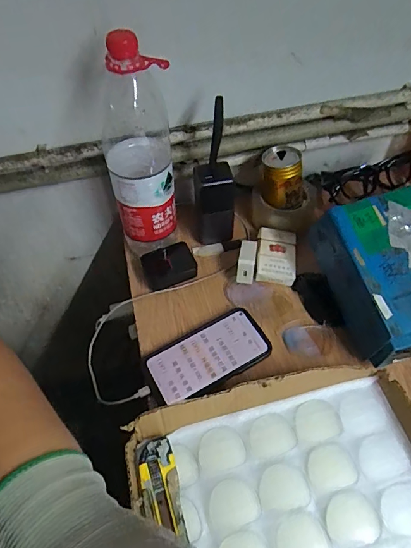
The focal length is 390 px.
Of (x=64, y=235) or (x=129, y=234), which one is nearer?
(x=129, y=234)

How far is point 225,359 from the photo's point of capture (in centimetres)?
51.5

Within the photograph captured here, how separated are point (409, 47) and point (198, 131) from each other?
36.8cm

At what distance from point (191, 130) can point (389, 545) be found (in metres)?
0.559

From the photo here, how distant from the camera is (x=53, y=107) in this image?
1.782 feet

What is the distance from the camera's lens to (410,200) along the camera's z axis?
1.698 feet

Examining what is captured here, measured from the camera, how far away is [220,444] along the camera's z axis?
17.70 inches

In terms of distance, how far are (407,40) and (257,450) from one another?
64.4 centimetres

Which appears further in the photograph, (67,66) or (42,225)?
(42,225)

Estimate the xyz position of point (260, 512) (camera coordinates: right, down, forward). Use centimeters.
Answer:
(5.7, 24.9, 41.3)

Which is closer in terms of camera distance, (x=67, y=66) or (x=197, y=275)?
(x=67, y=66)

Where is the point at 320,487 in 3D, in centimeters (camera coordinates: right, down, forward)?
(12.4, 22.9, 42.4)

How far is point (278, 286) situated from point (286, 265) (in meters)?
0.033

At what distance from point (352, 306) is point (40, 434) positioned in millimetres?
389

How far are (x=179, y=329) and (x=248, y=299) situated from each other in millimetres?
114

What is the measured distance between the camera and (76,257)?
2.558 ft

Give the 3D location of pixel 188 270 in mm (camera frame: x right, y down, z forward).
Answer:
(-25, -5, 592)

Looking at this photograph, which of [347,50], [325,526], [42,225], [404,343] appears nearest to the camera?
[325,526]

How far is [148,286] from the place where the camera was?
595 mm

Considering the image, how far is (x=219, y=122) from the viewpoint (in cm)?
52.9

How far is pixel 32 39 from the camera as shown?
0.433 metres

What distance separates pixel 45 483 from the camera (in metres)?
0.198

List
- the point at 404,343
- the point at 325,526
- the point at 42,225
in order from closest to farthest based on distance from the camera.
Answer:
the point at 325,526 < the point at 404,343 < the point at 42,225
